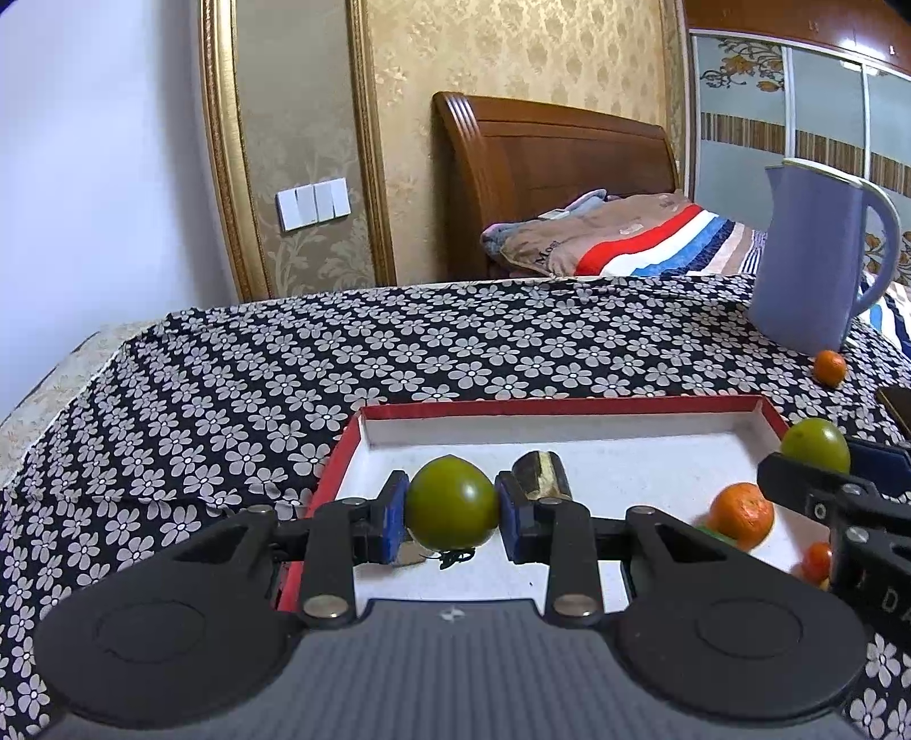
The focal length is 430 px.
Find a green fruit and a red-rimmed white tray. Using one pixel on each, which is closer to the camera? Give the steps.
Green fruit: pixel (450, 499), depth ≈ 13.3 cm
Red-rimmed white tray: pixel (665, 453), depth ≈ 28.2 cm
Depths: 13.3 < 28.2
Answer: green fruit
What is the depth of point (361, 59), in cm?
78.6
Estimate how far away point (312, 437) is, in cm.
32.9
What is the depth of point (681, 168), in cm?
243.3
